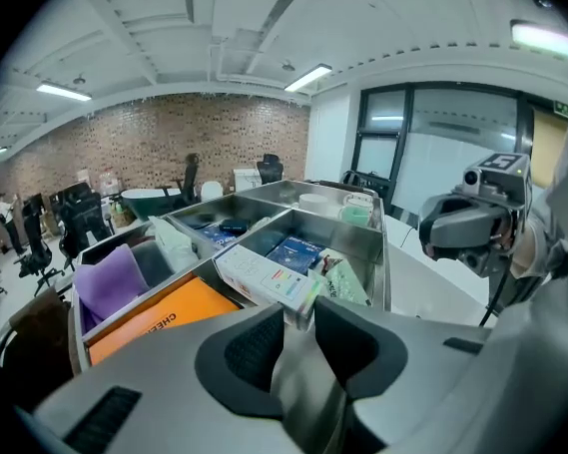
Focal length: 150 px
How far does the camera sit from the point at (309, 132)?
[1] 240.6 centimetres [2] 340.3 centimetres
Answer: [2] 340.3 centimetres
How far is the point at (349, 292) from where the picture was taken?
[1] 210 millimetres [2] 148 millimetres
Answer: [1] 210 millimetres
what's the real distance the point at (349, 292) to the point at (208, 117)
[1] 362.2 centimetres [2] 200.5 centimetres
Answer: [1] 362.2 centimetres
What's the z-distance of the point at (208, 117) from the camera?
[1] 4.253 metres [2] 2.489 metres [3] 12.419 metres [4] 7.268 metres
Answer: [2] 2.489 metres
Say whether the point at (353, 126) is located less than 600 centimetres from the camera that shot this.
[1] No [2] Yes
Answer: [2] Yes
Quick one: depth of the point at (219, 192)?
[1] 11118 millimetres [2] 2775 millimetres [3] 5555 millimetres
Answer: [2] 2775 millimetres
